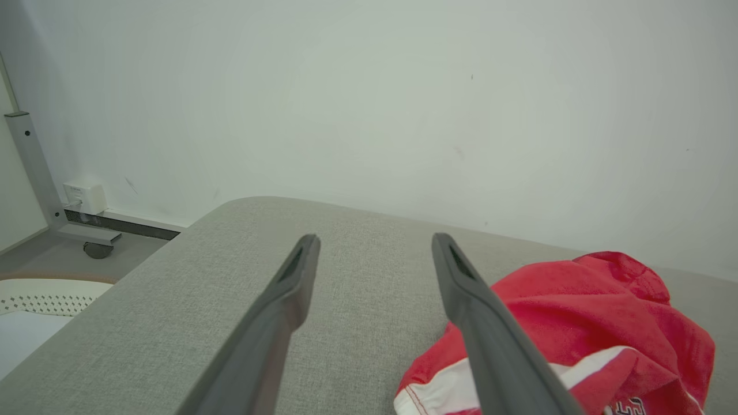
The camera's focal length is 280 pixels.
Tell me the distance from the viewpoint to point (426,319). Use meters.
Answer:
About 0.269 m
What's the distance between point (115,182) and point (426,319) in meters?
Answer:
About 0.927 m
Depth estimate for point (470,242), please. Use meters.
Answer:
About 0.425 m
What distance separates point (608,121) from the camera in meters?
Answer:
About 0.633 m
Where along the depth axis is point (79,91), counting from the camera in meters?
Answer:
About 0.678 m
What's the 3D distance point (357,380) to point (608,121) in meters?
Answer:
About 0.763 m
